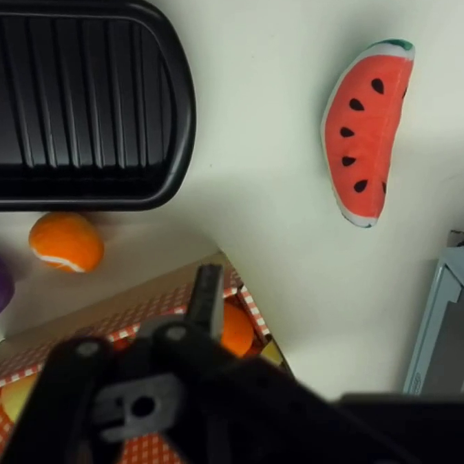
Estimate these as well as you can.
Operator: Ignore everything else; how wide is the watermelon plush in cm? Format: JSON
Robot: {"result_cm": 5.4}
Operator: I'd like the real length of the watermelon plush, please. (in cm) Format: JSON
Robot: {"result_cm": 12.6}
